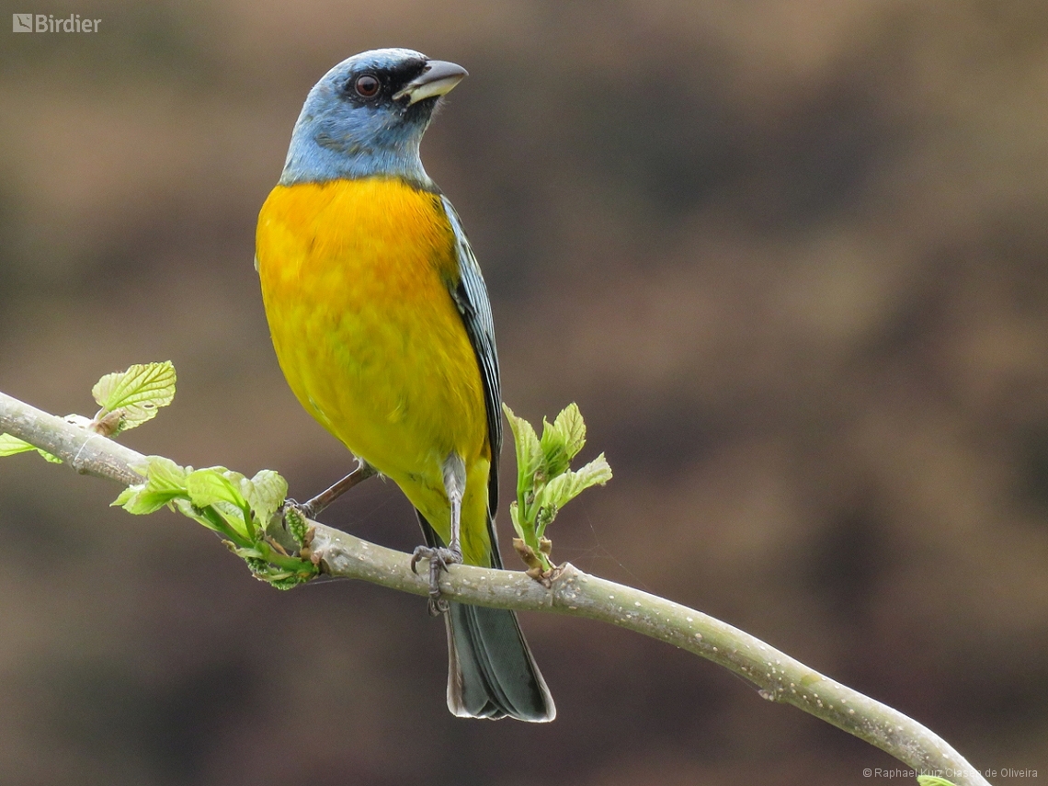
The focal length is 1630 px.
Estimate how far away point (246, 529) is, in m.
0.310
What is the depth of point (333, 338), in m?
0.381
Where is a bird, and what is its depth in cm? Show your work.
Location: (396, 342)
Edge pixels: (334, 69), (491, 713)
Span in the image = √((491 - 334)² + (713 - 69)²) = 663 px
Physical span ≈ 16.3 cm
Distance = focal length · physical span / span in the image = 1630 · 16.3 / 663 = 40.1 cm
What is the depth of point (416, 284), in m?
0.389
